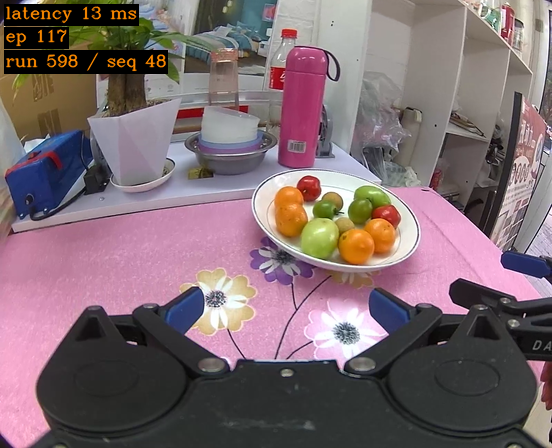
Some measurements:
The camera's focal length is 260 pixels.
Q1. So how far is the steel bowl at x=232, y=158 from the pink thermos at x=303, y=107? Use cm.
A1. 13.4

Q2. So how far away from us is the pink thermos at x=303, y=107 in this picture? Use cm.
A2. 36.2

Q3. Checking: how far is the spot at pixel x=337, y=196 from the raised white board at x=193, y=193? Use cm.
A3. 19.4

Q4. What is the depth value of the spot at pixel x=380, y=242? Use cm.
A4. 26.3

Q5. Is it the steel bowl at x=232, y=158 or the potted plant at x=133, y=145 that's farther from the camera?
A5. steel bowl

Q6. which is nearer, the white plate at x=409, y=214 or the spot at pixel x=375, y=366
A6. spot at pixel x=375, y=366

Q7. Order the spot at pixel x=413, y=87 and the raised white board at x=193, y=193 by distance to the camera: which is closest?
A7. raised white board at x=193, y=193

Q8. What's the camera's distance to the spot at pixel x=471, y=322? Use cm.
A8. 6.5

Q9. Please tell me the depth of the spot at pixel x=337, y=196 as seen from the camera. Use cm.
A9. 32.3

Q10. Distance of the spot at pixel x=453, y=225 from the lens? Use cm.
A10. 35.6

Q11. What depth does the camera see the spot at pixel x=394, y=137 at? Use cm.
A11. 52.0

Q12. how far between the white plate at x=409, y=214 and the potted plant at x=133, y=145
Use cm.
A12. 36.0

